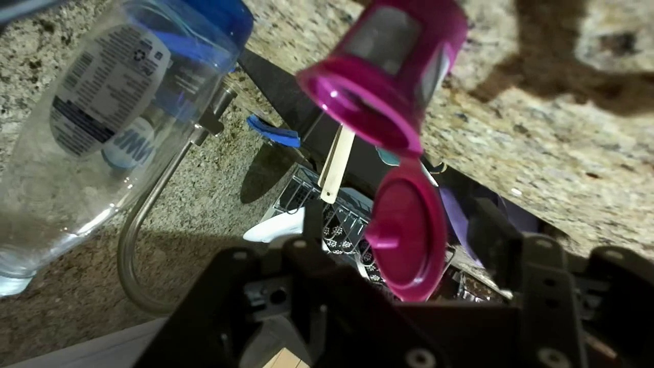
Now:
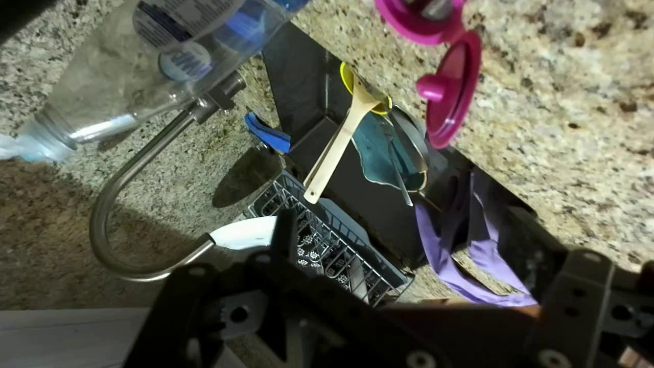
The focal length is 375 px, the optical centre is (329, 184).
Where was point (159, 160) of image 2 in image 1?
[173, 182]
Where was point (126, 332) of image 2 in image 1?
hidden
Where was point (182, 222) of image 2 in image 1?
[216, 226]
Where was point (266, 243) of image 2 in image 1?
[300, 231]
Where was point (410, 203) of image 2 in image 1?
[435, 184]
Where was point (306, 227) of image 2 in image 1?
[333, 218]
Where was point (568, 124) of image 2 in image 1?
[586, 173]
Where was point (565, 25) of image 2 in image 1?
[554, 80]
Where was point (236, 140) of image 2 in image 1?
[248, 139]
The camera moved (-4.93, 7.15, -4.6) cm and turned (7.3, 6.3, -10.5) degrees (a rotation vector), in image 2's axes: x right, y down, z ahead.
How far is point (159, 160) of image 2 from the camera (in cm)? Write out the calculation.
Same point in image 1: (173, 182)
Lens distortion: small
Without the rotation = (173, 182) rotated by (-7.3, -6.3, 10.5) degrees = (121, 197)
Shift in x = 121 - 159 = -38 px
Pixels from centre = 121 - 329 = -208 px
Depth = (focal length * move right - pixels from centre * move ahead) / shift = (375 * (-4.93) - (-208) * (-4.6)) / (-38) = (-1848.75 - 956.8) / (-38) = -2805.55 / (-38) = 73.8 cm
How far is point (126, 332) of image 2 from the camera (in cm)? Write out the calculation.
Same point in image 1: hidden, so can't triangulate
Estimated depth ~ 108.7 cm
